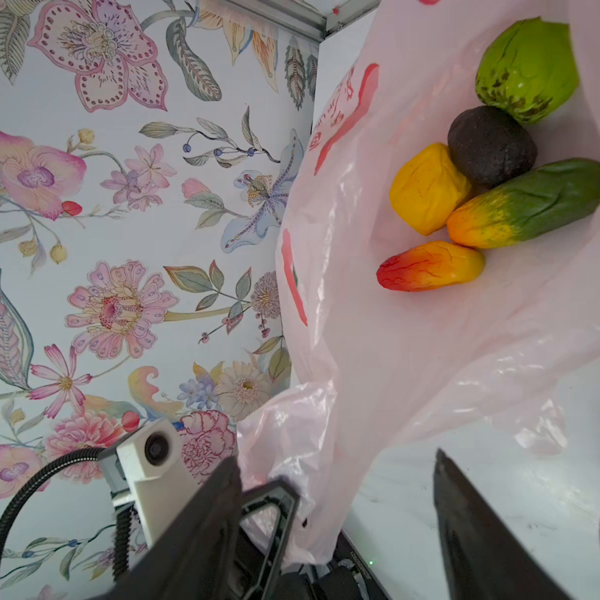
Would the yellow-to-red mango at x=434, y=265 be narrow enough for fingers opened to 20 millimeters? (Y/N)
N
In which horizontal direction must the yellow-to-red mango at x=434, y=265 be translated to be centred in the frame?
left
